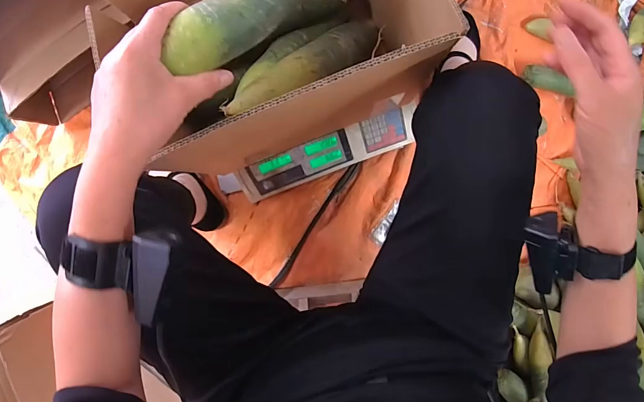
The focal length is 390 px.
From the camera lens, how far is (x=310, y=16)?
1.626 feet

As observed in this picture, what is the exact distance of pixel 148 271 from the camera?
0.771 feet

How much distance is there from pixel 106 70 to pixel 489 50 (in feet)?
2.39

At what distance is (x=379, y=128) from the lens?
0.65 meters

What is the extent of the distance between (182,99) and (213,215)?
0.47 metres

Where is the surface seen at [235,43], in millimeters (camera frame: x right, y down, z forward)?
(-63, -120, 269)

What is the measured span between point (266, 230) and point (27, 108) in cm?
53.1

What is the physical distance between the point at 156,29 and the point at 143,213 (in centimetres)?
20.9

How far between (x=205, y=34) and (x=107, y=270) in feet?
0.60

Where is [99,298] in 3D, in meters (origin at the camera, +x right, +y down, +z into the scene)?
(-0.159, 0.068, 0.236)

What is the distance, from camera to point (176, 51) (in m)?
0.25

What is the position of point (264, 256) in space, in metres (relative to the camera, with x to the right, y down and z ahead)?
(-0.109, 0.106, 0.719)

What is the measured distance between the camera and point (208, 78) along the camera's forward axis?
0.27 metres

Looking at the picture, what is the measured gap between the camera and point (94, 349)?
0.23 m

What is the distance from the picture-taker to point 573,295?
28.3 cm

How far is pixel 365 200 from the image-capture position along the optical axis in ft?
2.39

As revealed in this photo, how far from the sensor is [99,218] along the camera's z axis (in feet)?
0.75
